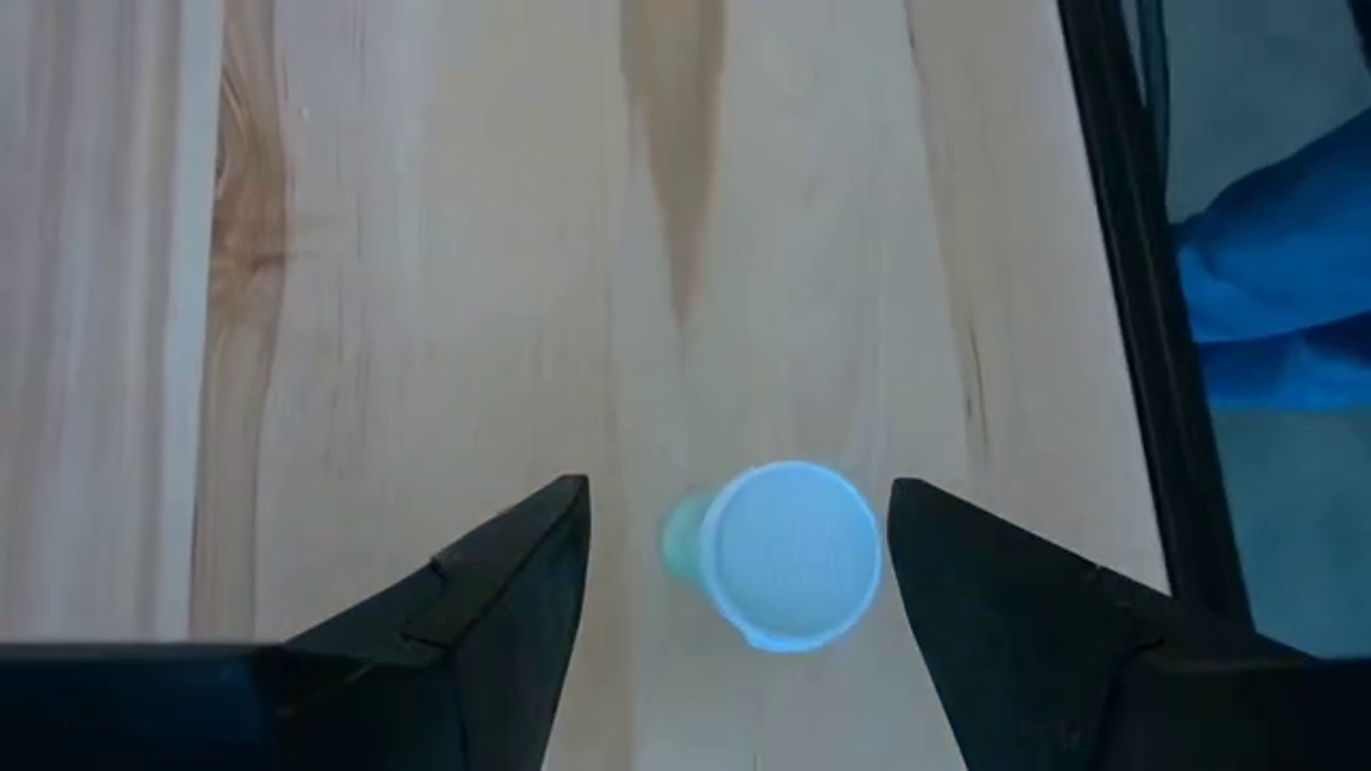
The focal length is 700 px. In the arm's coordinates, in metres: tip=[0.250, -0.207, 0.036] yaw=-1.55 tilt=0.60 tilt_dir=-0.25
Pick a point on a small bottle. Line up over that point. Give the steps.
Small bottle: at (791, 551)
Where the gripper would land: (754, 512)
Error right in the image ~ 0.001 m
Error up in the image ~ -0.006 m
Image right, in the arm's axes = (cos(yaw), sin(yaw)) = (cos(-1.55), sin(-1.55)) = (0.021, -1.000)
Image up, in the arm's axes = (-sin(yaw), cos(yaw)) = (1.000, 0.021)
Move = error right * image right + error up * image up = 0.001 * (0.021, -1.000) + (-0.006) * (1.000, 0.021) = (-0.006, -0.001) m
Target = tip + move = (0.250, -0.207) + (-0.006, -0.001) = (0.244, -0.208) m
Length of the move = sqrt((-0.006)**2 + (-0.001)**2) = 0.006 m
Lined up before the move (within 0.02 m)? 0.006 < 0.02, so yes
